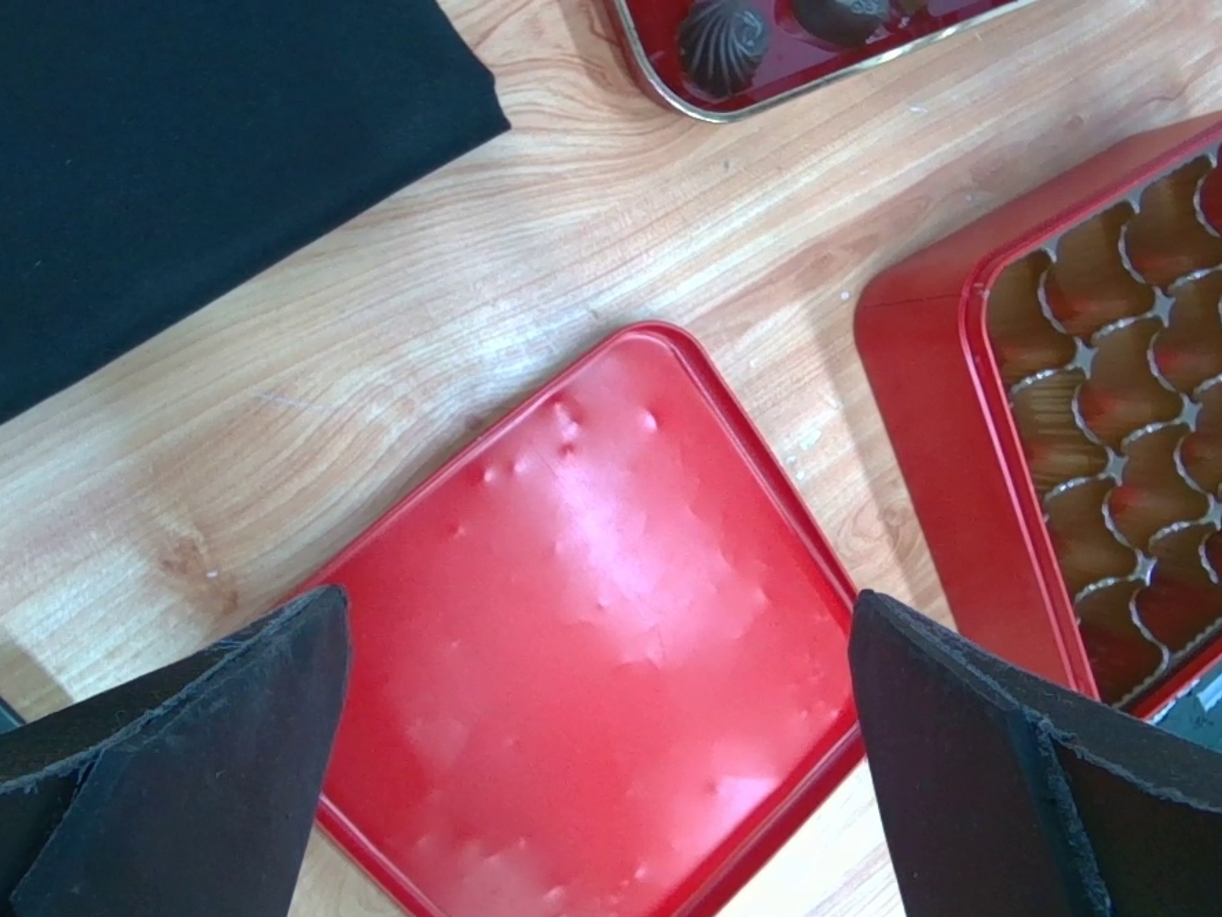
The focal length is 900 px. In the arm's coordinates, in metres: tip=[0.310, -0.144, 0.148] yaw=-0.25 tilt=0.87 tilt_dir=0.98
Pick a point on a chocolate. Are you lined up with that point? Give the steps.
Chocolate: pixel (734, 59)
Where the gripper would land if lowered straight down: (438, 535)
Offset right in the image: about 0.090 m
Offset up in the image: about 0.151 m
Image right, in the arm's axes = (cos(yaw), sin(yaw)) = (cos(-0.25), sin(-0.25)) = (0.969, -0.247)
Image up, in the arm's axes = (-sin(yaw), cos(yaw)) = (0.247, 0.969)
Move = offset right * image right + offset up * image up = 0.090 * (0.969, -0.247) + 0.151 * (0.247, 0.969) = (0.125, 0.124) m
New position = tip + move = (0.310, -0.144) + (0.125, 0.124) = (0.435, -0.020) m
Length of the move = sqrt(0.125^2 + 0.124^2) = 0.176 m
Lined up (within 0.02 m)? 0.176 >= 0.02, so no
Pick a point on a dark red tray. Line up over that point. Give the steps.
Dark red tray: pixel (599, 731)
Where the gripper would land if lowered straight down: (438, 535)
Offset right in the image: about 0.056 m
Offset up in the image: about -0.069 m
Image right, in the arm's axes = (cos(yaw), sin(yaw)) = (cos(-0.25), sin(-0.25)) = (0.969, -0.247)
Image up, in the arm's axes = (-sin(yaw), cos(yaw)) = (0.247, 0.969)
Move = offset right * image right + offset up * image up = 0.056 * (0.969, -0.247) + (-0.069) * (0.247, 0.969) = (0.037, -0.081) m
New position = tip + move = (0.310, -0.144) + (0.037, -0.081) = (0.347, -0.225) m
Length of the move = sqrt(0.037^2 + (-0.081)^2) = 0.089 m
Already lined up (within 0.02 m)? 0.089 >= 0.02, so no
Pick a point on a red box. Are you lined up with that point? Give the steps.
Red box: pixel (1058, 335)
Where the gripper would land if lowered straight down: (438, 535)
Offset right in the image: about 0.218 m
Offset up in the image: about 0.069 m
Image right, in the arm's axes = (cos(yaw), sin(yaw)) = (cos(-0.25), sin(-0.25)) = (0.969, -0.247)
Image up, in the arm's axes = (-sin(yaw), cos(yaw)) = (0.247, 0.969)
Move = offset right * image right + offset up * image up = 0.218 * (0.969, -0.247) + 0.069 * (0.247, 0.969) = (0.228, 0.013) m
New position = tip + move = (0.310, -0.144) + (0.228, 0.013) = (0.538, -0.131) m
Length of the move = sqrt(0.228^2 + 0.013^2) = 0.228 m
Lined up (within 0.02 m)? 0.228 >= 0.02, so no
